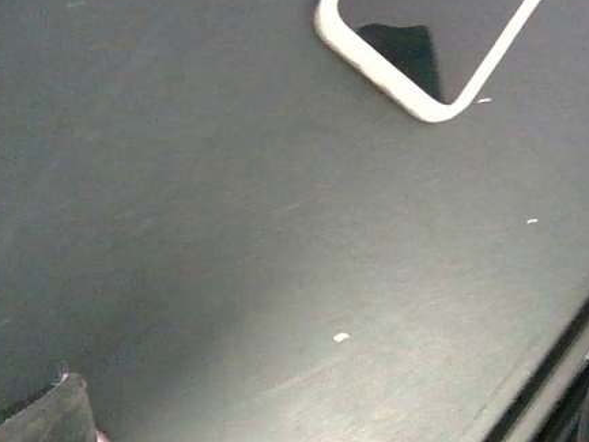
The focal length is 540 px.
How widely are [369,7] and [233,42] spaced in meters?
0.064

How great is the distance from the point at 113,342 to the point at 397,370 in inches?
4.17

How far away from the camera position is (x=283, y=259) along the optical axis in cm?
20.6

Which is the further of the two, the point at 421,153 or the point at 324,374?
the point at 421,153

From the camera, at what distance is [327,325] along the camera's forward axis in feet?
0.671

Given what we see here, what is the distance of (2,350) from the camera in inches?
6.96

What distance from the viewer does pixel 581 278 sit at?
0.240 meters

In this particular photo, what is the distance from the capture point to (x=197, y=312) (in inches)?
7.64

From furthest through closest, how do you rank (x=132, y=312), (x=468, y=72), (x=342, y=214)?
(x=468, y=72)
(x=342, y=214)
(x=132, y=312)

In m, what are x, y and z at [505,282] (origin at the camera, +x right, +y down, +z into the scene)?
(0.092, 0.027, 0.228)

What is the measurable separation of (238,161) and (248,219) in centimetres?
2.3

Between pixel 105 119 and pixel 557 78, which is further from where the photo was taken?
pixel 557 78

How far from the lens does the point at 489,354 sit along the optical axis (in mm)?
219

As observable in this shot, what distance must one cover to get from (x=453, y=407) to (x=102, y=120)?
17.5 cm

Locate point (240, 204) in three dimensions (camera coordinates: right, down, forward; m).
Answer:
(-0.020, -0.006, 0.206)

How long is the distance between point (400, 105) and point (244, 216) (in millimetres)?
87

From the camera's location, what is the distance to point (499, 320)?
0.224 metres

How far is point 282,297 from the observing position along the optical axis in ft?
0.665

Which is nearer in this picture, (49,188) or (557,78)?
(49,188)

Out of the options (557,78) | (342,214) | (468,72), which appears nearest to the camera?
(342,214)

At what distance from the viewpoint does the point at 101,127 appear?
0.656ft

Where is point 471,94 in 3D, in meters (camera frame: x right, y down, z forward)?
(0.080, -0.057, 0.237)

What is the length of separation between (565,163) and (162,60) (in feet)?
0.621
